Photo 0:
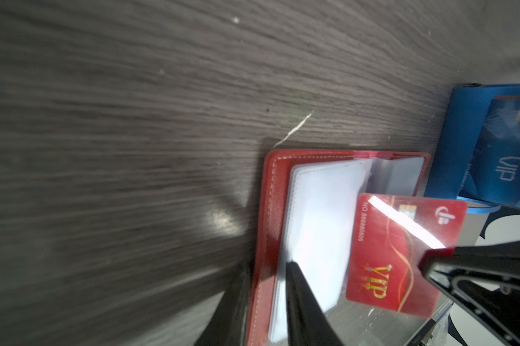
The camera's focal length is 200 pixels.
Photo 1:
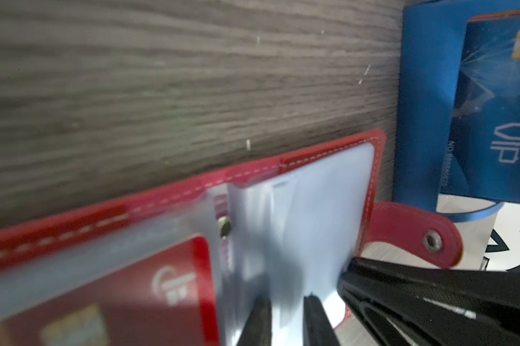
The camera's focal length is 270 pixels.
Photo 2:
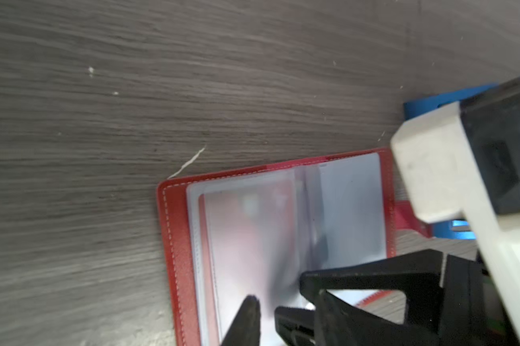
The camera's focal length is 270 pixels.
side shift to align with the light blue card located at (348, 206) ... right: 5 cm
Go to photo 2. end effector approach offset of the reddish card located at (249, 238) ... 6 cm
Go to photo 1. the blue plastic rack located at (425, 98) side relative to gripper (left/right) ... right
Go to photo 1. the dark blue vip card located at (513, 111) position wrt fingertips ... right: 11 cm, then up: 5 cm, then forward: 6 cm
